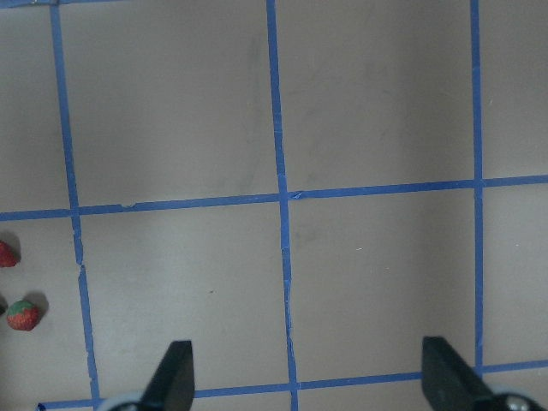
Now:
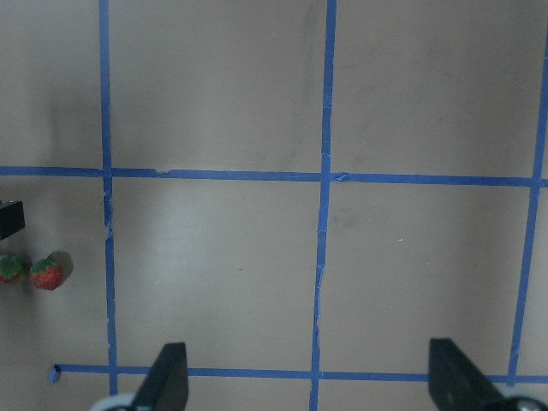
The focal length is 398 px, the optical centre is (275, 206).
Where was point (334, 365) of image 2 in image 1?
[310, 374]
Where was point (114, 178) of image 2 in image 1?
[81, 216]
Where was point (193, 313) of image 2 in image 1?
[169, 339]
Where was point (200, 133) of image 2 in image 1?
[161, 166]
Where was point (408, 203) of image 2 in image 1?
[363, 213]
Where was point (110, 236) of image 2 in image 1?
[83, 273]
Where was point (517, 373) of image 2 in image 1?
[484, 364]
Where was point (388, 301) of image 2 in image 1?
[355, 308]
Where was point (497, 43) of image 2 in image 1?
[427, 60]
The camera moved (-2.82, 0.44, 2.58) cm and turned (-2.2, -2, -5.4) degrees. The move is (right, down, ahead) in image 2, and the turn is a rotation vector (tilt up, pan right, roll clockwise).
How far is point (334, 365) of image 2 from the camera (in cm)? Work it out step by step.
Same point in image 1: (310, 374)
Lens distortion: small
Corrected for the turn = (310, 374) rotated by (2.2, 2, 5.4) degrees = (308, 360)
Disparity in x = 308 - 334 = -26 px
Pixels from centre = 308 - 275 = 33 px
Depth = (focal length * move right - pixels from centre * move ahead) / disparity = (398 * (-2.82) - 33 * 2.58) / (-26) = (-1122.36 - 85.14) / (-26) = -1207.5 / (-26) = 46.4 cm
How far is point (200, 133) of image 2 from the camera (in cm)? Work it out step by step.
Same point in image 1: (161, 166)
Lens distortion: small
Corrected for the turn = (161, 166) rotated by (2.2, 2, 5.4) degrees = (180, 141)
Disparity in x = 180 - 200 = -20 px
Pixels from centre = 180 - 275 = -95 px
Depth = (focal length * move right - pixels from centre * move ahead) / disparity = (398 * (-2.82) - (-95) * 2.58) / (-20) = (-1122.36 - (-245.1)) / (-20) = -877.26 / (-20) = 43.9 cm
